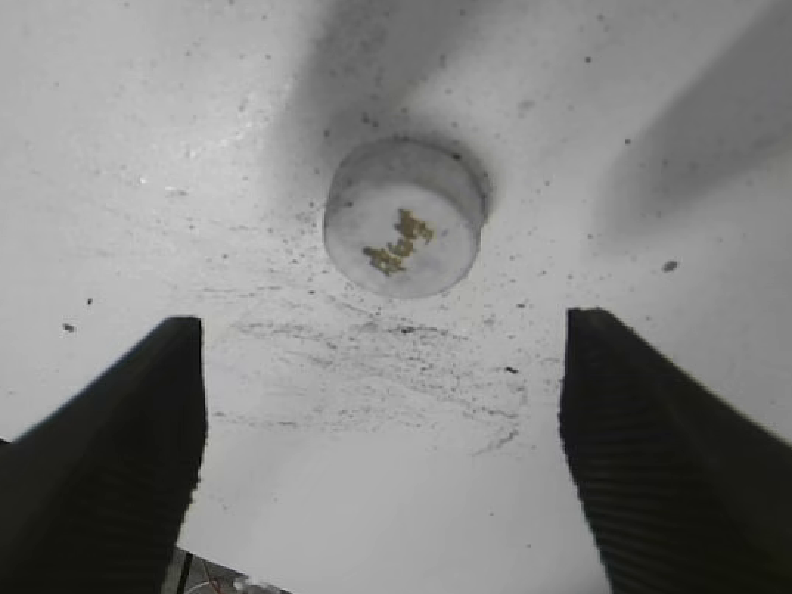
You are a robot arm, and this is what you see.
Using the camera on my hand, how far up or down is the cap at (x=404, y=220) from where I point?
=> 2.0 cm up.
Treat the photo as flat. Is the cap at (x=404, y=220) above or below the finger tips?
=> Above.
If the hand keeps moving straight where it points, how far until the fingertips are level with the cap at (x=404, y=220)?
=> 1.6 cm.
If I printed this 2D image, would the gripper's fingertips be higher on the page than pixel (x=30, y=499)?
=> Yes.
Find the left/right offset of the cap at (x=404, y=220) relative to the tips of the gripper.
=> 0.4 cm to the right.
